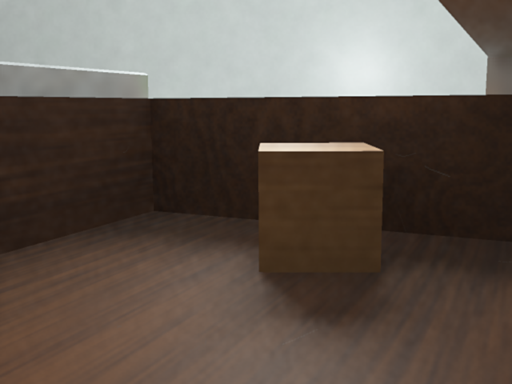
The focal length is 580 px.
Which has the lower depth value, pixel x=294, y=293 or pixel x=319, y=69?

Pixel x=294, y=293

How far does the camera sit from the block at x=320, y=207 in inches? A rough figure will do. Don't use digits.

Seven inches

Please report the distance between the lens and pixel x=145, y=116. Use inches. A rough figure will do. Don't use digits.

Eleven inches

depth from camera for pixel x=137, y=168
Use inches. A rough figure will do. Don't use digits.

Eleven inches

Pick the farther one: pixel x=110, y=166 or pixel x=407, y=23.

Pixel x=407, y=23

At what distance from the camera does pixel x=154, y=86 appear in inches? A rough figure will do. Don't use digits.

One hundred ten inches

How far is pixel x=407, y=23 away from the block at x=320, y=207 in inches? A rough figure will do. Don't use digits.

One hundred inches

